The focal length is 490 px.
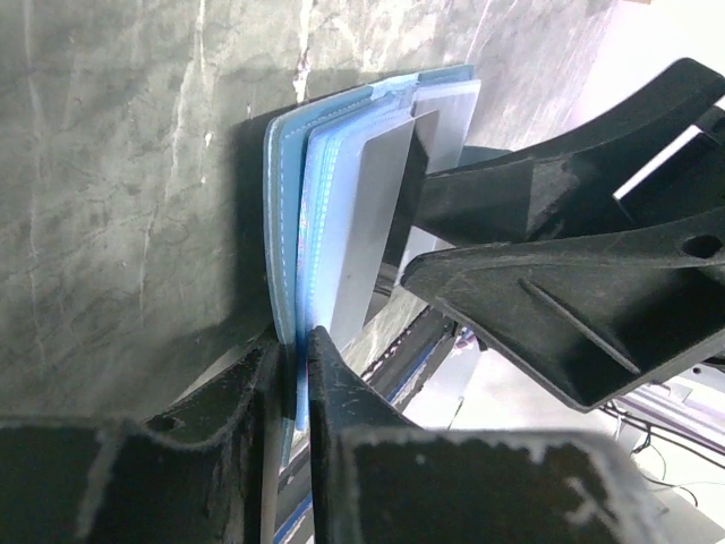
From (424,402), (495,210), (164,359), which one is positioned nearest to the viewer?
(164,359)

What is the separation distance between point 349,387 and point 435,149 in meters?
0.121

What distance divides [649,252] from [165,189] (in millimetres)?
129

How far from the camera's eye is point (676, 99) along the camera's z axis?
0.181 meters

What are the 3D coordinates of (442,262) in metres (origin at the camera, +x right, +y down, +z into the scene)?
(0.024, -0.003, 0.151)

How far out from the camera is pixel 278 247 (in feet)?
0.389

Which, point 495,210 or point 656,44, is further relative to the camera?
point 656,44

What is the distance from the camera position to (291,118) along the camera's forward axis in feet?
0.364

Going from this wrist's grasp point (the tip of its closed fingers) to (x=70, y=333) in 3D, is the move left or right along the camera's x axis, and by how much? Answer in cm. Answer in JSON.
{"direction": "left", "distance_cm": 3.7}

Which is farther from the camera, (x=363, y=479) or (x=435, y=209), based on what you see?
(x=435, y=209)

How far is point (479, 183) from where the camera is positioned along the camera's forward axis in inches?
7.55

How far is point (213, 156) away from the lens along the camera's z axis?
0.106 meters

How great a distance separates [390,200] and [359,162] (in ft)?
0.105

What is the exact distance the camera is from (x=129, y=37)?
3.06 inches

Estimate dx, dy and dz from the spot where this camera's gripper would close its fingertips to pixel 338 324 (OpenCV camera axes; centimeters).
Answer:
(1.1, 0.0, 2.0)

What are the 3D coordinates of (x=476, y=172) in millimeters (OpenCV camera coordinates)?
(43, -38, 190)

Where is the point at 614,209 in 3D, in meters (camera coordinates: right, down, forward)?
(0.098, -0.025, 0.200)

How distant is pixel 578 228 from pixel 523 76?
0.163 metres

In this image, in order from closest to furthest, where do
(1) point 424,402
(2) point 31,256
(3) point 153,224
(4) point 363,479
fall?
(4) point 363,479 → (2) point 31,256 → (3) point 153,224 → (1) point 424,402

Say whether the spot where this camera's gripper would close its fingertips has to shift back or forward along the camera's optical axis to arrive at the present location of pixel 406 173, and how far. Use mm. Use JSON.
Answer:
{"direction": "forward", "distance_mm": 24}

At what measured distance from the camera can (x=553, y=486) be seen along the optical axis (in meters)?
0.033

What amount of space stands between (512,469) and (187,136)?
0.291 feet

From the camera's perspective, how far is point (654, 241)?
14.6 centimetres

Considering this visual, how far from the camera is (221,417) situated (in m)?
0.078

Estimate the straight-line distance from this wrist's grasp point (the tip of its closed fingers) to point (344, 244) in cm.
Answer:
3.1

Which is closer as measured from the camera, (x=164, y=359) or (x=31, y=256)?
(x=31, y=256)

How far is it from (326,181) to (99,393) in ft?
0.242
